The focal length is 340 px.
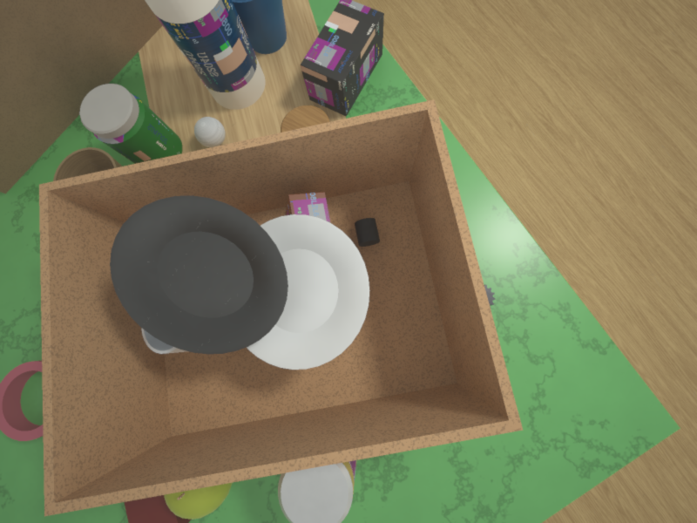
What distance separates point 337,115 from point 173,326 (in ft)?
1.22

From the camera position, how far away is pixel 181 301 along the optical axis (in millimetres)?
337

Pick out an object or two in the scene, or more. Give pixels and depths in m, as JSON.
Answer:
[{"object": "ball", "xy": [209, 132], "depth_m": 0.481}, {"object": "jar", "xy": [127, 125], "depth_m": 0.413}, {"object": "box", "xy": [343, 56], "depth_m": 0.448}, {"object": "plate", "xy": [199, 275], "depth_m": 0.328}]

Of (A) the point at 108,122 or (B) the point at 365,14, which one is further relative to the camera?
(B) the point at 365,14

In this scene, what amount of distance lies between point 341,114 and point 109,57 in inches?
14.91

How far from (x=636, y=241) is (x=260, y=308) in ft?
5.02

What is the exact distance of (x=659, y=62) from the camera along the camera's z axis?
141.2cm

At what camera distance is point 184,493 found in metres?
0.37

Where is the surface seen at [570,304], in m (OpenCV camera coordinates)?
(0.292, 0.057, 0.444)

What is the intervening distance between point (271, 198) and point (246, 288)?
16.3cm

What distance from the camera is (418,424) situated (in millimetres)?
303

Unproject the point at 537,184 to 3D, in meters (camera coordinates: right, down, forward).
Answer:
(0.762, -0.310, 1.355)

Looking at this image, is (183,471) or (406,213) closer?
(183,471)

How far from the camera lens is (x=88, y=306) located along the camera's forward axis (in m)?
0.36

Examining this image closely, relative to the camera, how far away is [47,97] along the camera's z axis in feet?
1.63

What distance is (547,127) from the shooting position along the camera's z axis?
1.40 metres

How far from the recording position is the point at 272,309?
1.091 feet

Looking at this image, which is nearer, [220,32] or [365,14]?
[220,32]
